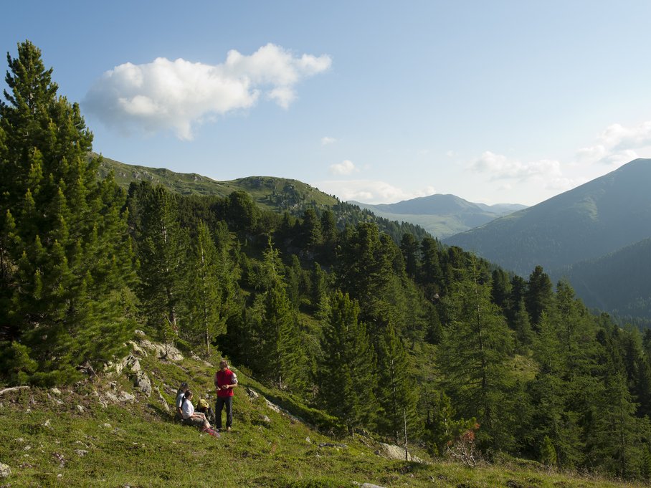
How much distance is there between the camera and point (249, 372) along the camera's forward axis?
36741mm

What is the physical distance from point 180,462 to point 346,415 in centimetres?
1991

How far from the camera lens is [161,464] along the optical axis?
427 inches

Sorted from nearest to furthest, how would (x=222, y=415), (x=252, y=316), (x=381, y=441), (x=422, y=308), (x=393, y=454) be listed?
(x=222, y=415)
(x=393, y=454)
(x=381, y=441)
(x=252, y=316)
(x=422, y=308)

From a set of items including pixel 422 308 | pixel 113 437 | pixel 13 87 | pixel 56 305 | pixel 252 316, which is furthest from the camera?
pixel 422 308

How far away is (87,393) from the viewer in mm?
14720

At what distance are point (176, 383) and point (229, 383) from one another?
284 inches

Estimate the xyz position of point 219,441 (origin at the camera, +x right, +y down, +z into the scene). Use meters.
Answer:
(-4.20, 7.82, 14.49)

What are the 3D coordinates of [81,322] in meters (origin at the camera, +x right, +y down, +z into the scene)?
(-10.16, 3.29, 15.15)

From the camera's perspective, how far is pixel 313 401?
106 feet

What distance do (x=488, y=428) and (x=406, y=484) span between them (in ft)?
73.2

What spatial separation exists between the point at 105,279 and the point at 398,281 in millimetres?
64038

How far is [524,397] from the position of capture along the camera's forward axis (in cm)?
3114

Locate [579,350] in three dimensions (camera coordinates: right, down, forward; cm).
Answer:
(2476, 1045, 3612)

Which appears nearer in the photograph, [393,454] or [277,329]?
[393,454]

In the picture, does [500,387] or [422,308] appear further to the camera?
[422,308]

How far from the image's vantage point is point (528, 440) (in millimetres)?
34379

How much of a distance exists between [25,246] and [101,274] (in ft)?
9.39

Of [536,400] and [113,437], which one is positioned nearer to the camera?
[113,437]

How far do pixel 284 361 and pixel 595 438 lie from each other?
32.5 m

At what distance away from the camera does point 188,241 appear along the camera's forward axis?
47220 millimetres

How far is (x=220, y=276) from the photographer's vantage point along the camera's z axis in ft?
158

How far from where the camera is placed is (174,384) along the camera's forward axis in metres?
21.3
